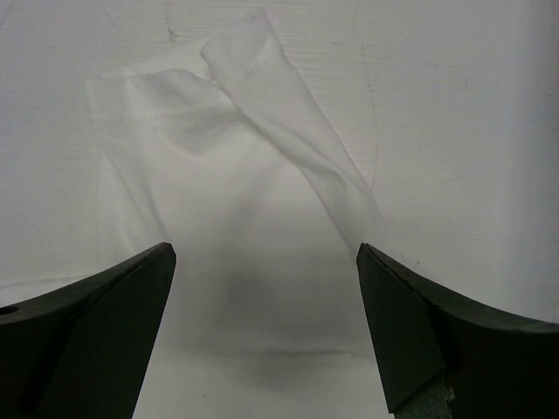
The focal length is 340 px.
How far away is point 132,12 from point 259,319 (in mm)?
207

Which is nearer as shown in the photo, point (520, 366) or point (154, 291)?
point (520, 366)

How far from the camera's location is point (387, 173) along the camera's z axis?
219 millimetres

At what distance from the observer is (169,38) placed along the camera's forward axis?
0.690 feet

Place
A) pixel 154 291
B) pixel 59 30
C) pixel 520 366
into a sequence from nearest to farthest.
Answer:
pixel 520 366
pixel 154 291
pixel 59 30

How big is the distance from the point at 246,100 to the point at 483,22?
0.163 metres

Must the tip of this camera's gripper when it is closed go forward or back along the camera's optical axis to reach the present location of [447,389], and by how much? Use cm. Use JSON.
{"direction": "back", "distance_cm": 7.7}

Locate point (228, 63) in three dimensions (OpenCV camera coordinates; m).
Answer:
(-0.032, -0.094, 0.212)

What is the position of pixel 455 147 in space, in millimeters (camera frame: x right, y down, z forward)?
(114, -44, 221)

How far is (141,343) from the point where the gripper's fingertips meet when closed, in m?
0.060

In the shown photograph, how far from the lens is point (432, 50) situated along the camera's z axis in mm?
219

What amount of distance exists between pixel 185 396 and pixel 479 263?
0.208 m

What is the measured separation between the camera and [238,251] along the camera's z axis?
0.214m

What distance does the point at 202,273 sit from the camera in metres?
0.213

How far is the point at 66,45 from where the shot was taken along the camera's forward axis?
0.207 metres

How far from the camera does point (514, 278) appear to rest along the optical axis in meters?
0.224

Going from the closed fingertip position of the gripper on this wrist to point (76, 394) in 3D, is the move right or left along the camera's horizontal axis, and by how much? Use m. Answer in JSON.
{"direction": "left", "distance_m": 0.042}

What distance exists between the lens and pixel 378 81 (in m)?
0.218

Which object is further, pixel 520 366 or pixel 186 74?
pixel 186 74

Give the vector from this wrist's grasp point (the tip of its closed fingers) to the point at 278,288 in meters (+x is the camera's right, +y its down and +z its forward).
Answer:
(0.005, 0.030, 0.066)

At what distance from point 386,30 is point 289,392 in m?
0.240

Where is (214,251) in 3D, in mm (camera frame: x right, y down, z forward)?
(-41, 23, 213)

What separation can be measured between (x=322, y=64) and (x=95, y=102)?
0.143 meters

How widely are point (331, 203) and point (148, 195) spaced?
0.114 m

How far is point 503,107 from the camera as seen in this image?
0.728ft

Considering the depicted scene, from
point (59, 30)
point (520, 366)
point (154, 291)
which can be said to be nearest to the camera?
point (520, 366)
